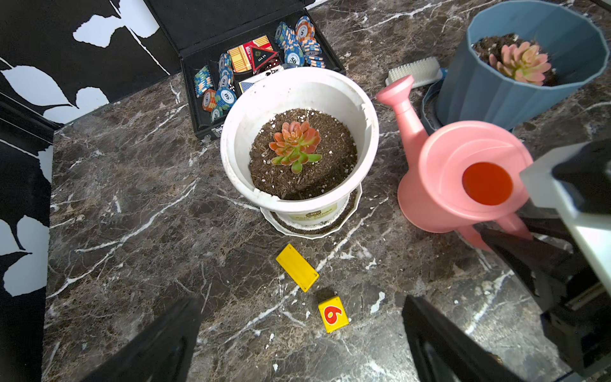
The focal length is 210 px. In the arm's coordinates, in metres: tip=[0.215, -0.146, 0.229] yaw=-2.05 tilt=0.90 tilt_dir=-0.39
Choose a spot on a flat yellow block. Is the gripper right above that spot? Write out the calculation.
Flat yellow block: at (296, 267)
Where the gripper would land: (318, 294)
Error right in the image: about -0.029 m
Error up in the image: about 0.031 m
Image right, in the arm's axes = (cos(yaw), sin(yaw)) = (cos(-2.05), sin(-2.05)) = (-0.461, -0.887)
Image up, in the arm's axes = (-sin(yaw), cos(yaw)) = (0.887, -0.461)
Move = error right * image right + error up * image up = -0.029 * (-0.461, -0.887) + 0.031 * (0.887, -0.461) = (0.041, 0.011) m
Target = tip + move = (0.215, -0.146) + (0.041, 0.011) = (0.256, -0.135) m
Distance to move = sqrt(0.041^2 + 0.011^2) = 0.042 m
Lined up (within 0.02 m)? 0.042 >= 0.02, so no
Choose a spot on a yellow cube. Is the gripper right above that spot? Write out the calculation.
Yellow cube: at (331, 314)
Where the gripper would land: (318, 294)
Error right in the image: about 0.016 m
Error up in the image: about -0.019 m
Image right, in the arm's axes = (cos(yaw), sin(yaw)) = (cos(-2.05), sin(-2.05)) = (-0.461, -0.887)
Image up, in the arm's axes = (-sin(yaw), cos(yaw)) = (0.887, -0.461)
Move = error right * image right + error up * image up = 0.016 * (-0.461, -0.887) + (-0.019) * (0.887, -0.461) = (-0.024, -0.005) m
Target = tip + move = (0.215, -0.146) + (-0.024, -0.005) = (0.191, -0.151) m
Distance to move = sqrt((-0.024)^2 + (-0.005)^2) = 0.025 m
Lined up (within 0.02 m)? 0.025 >= 0.02, so no
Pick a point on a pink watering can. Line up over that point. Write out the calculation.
Pink watering can: at (443, 165)
Where the gripper would land: (318, 294)
Error right in the image: about 0.134 m
Error up in the image: about 0.111 m
Image right, in the arm's axes = (cos(yaw), sin(yaw)) = (cos(-2.05), sin(-2.05)) = (-0.461, -0.887)
Image up, in the arm's axes = (-sin(yaw), cos(yaw)) = (0.887, -0.461)
Move = error right * image right + error up * image up = 0.134 * (-0.461, -0.887) + 0.111 * (0.887, -0.461) = (0.037, -0.170) m
Target = tip + move = (0.215, -0.146) + (0.037, -0.170) = (0.252, -0.316) m
Distance to move = sqrt(0.037^2 + (-0.170)^2) = 0.174 m
Lined up to begin with (within 0.02 m)? 0.174 >= 0.02, so no
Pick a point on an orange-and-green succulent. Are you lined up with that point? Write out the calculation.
Orange-and-green succulent: at (295, 146)
Where the gripper would land: (318, 294)
Error right in the image: about -0.016 m
Error up in the image: about 0.144 m
Image right, in the arm's axes = (cos(yaw), sin(yaw)) = (cos(-2.05), sin(-2.05)) = (-0.461, -0.887)
Image up, in the arm's axes = (-sin(yaw), cos(yaw)) = (0.887, -0.461)
Move = error right * image right + error up * image up = -0.016 * (-0.461, -0.887) + 0.144 * (0.887, -0.461) = (0.135, -0.052) m
Target = tip + move = (0.215, -0.146) + (0.135, -0.052) = (0.350, -0.198) m
Distance to move = sqrt(0.135^2 + (-0.052)^2) = 0.145 m
Lined up (within 0.02 m)? 0.145 >= 0.02, so no
